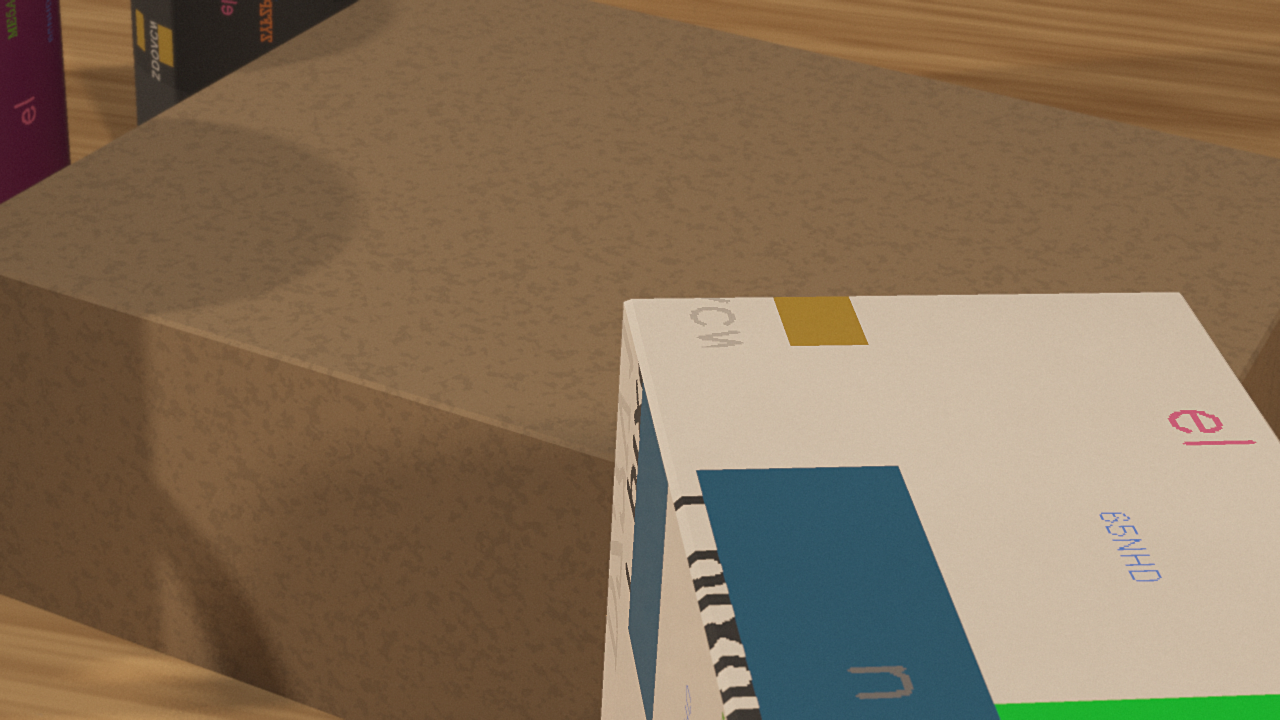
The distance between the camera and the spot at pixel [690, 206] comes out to 19.6 inches.
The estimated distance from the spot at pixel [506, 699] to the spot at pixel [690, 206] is 4.4 inches.
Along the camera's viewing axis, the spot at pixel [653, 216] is 19.4 inches out.
